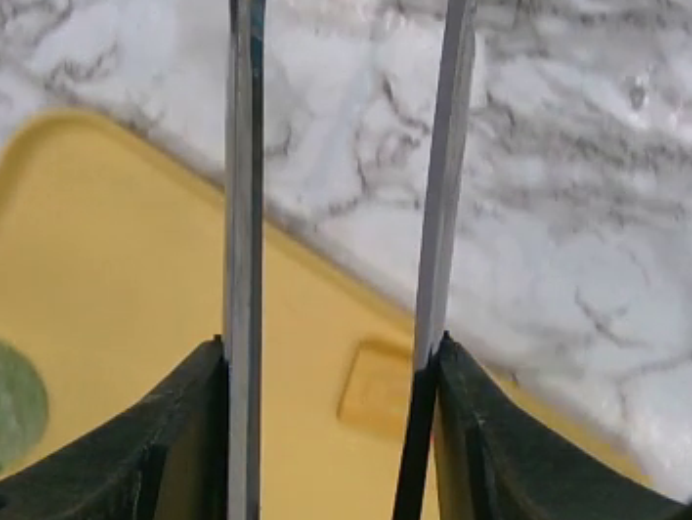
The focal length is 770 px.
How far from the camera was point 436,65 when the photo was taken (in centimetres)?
28.7

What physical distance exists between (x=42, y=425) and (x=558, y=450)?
29.5 centimetres

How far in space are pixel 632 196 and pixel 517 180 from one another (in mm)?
43

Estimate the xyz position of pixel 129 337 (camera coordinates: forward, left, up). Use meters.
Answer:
(0.325, 0.091, -0.032)

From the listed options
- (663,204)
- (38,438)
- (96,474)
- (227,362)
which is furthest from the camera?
(38,438)

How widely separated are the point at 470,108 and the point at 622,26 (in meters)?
0.06

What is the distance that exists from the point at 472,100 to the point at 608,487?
227 millimetres

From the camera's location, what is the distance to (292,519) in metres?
0.33

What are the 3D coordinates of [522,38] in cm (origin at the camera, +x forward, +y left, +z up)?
(28.0, -6.5, 8.2)

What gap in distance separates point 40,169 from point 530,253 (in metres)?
0.20

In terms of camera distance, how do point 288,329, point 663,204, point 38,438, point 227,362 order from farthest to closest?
point 38,438 → point 288,329 → point 663,204 → point 227,362

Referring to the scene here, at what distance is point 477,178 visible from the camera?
0.29 metres

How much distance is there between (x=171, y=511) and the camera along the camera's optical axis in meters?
0.09

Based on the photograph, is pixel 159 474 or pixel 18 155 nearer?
pixel 159 474

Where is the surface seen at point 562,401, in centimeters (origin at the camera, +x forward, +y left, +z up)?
(30.2, -8.6, -5.6)

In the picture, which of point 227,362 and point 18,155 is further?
point 18,155

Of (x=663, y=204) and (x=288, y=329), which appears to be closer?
(x=663, y=204)

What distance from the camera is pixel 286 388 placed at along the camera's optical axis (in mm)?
316

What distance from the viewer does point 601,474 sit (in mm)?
83

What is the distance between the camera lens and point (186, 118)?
1.006 feet

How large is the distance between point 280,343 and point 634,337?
0.14 metres

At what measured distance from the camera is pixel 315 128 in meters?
0.30

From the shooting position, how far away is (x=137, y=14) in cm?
30.3
